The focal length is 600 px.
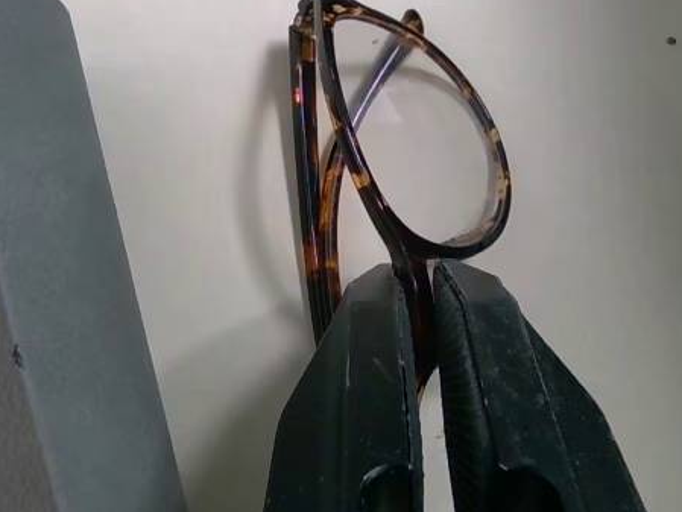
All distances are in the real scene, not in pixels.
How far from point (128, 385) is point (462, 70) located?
0.09m

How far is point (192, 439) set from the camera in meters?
0.10

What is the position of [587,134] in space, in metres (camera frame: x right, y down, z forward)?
(0.056, -0.028, 0.134)

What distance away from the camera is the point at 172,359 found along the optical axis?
4.26 inches

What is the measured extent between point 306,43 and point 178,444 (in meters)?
0.08

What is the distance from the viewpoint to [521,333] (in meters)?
0.08

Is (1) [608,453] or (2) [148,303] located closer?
(1) [608,453]

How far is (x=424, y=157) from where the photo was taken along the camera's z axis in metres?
0.12

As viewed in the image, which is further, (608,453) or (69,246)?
(69,246)

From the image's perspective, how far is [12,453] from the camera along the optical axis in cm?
10.0

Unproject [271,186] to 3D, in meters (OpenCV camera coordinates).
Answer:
(-0.014, -0.014, 0.117)

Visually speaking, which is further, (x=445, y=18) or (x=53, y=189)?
(x=445, y=18)

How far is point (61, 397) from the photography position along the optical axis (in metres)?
0.07

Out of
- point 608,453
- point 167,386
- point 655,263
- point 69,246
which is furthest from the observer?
point 655,263

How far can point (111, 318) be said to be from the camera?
88 millimetres

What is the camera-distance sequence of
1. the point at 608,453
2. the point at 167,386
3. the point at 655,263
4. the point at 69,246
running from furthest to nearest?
the point at 655,263 → the point at 167,386 → the point at 69,246 → the point at 608,453

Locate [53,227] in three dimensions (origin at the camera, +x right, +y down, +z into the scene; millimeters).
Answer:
(-39, -4, 83)

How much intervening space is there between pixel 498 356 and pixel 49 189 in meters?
0.07

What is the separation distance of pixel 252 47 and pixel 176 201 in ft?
0.12

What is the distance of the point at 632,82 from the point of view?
0.457ft

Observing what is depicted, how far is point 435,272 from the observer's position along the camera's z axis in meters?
0.10

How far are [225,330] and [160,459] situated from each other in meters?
0.03
